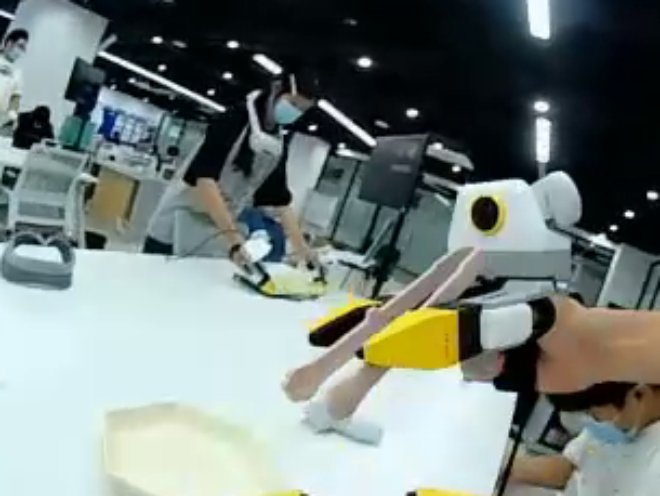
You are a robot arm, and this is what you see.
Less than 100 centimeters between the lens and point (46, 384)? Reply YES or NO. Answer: YES
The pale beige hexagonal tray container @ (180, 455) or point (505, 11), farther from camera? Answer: Point (505, 11) is deeper.
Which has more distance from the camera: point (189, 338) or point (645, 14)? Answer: Point (645, 14) lies farther out.
